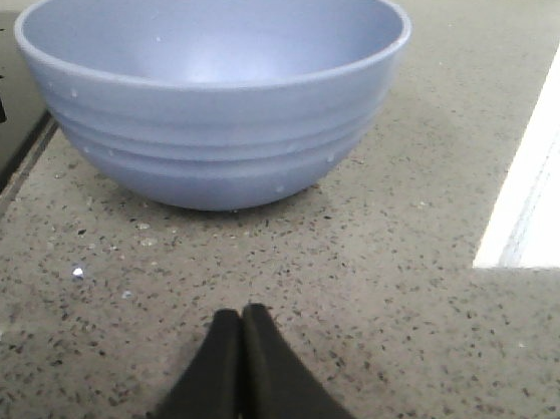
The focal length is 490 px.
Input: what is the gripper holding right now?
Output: it isn't holding anything.
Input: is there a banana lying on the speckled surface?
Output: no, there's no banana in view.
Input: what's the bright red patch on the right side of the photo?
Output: it's white, not red
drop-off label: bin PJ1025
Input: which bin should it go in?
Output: bin PJ1025
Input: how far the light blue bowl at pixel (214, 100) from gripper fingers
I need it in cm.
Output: Approx. 6.7 centimeters
